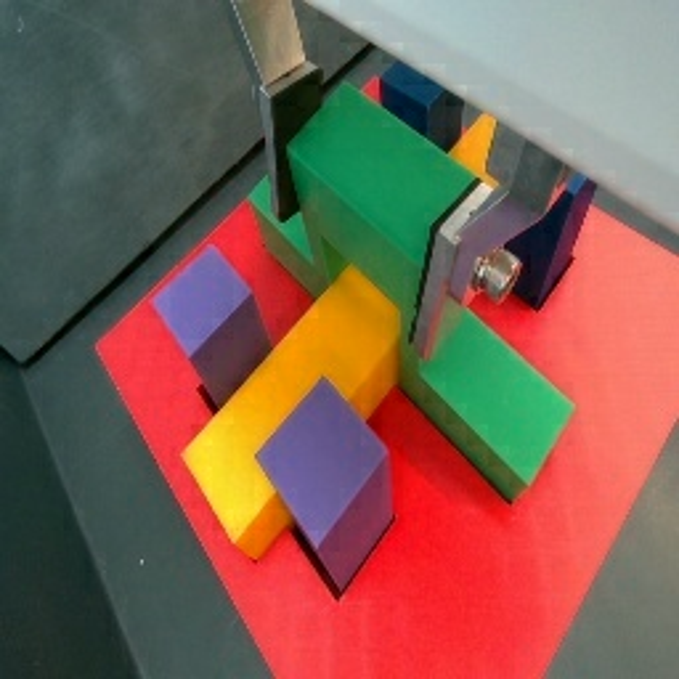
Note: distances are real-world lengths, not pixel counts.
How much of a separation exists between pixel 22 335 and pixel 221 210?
161 millimetres

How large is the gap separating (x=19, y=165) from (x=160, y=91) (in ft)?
0.353

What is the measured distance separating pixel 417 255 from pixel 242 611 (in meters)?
0.123

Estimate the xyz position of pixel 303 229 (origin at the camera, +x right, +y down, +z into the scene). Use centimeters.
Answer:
(-1.5, -4.4, 21.8)

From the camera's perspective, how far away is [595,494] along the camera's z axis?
163mm

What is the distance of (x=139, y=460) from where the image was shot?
0.846 ft

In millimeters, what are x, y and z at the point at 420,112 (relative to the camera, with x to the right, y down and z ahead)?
(42, -81, 194)

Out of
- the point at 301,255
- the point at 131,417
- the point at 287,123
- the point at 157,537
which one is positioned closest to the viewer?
the point at 287,123

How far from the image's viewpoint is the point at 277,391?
6.77 inches

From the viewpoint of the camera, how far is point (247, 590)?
0.167m

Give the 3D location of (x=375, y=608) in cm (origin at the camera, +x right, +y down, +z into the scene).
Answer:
(1.7, 7.6, 15.8)

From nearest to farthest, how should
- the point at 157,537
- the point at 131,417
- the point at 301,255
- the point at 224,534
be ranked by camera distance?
the point at 224,534, the point at 301,255, the point at 157,537, the point at 131,417

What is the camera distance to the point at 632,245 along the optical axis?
8.19 inches

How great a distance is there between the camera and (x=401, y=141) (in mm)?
148

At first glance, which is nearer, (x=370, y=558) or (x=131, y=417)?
(x=370, y=558)

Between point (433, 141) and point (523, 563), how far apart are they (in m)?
0.147

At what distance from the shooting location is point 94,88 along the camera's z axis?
0.309m

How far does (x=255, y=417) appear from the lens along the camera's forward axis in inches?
6.62

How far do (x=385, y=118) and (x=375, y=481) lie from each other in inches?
3.86

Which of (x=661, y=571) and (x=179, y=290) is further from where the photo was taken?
(x=661, y=571)

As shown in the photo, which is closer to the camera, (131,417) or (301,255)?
(301,255)

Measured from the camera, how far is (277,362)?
0.178 metres
